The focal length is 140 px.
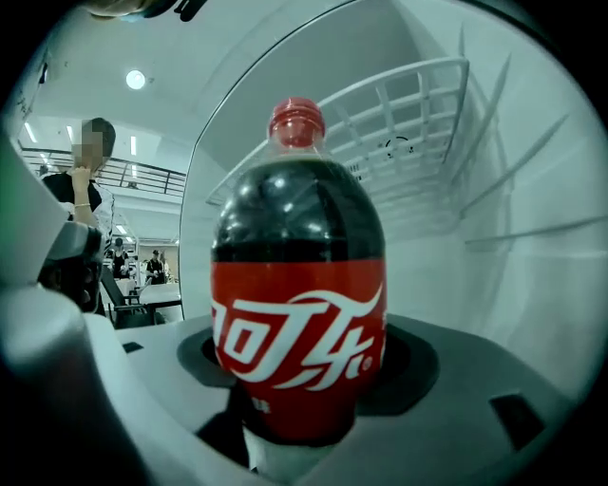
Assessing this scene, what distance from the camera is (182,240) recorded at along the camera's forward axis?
0.19 meters

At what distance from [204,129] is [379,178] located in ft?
1.04

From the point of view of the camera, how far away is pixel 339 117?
189 millimetres

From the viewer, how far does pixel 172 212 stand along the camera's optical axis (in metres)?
3.11

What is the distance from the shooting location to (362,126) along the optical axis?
0.20m

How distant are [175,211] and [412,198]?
4881 mm

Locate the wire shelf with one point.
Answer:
(399,124)

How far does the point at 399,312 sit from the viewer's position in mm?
182

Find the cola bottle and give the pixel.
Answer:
(297, 285)

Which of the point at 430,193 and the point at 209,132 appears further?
the point at 209,132

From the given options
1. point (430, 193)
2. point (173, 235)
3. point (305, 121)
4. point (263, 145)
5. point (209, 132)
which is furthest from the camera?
point (173, 235)

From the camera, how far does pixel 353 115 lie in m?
0.18

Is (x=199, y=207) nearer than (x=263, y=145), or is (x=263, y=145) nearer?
(x=263, y=145)

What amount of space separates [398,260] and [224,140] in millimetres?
361

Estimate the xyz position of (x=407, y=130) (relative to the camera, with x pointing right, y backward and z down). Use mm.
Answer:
(174, -176, -186)

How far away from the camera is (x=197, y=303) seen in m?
0.20

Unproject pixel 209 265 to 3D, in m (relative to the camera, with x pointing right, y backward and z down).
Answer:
(-0.166, -0.223, 0.044)

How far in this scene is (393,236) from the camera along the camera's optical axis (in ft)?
0.64

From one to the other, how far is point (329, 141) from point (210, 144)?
0.23 meters
